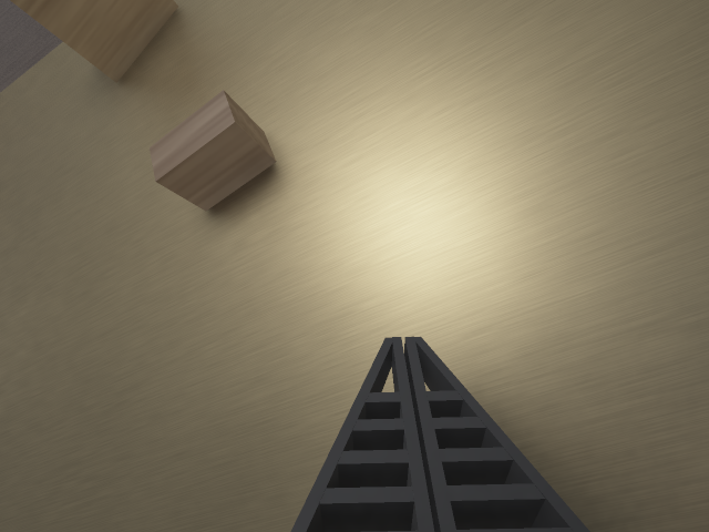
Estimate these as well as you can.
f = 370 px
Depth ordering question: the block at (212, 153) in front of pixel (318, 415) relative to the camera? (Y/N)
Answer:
N.
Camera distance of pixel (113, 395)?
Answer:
16.9 cm.
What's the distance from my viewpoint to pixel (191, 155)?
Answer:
15.4 cm.
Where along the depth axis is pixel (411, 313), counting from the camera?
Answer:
12.5 cm.
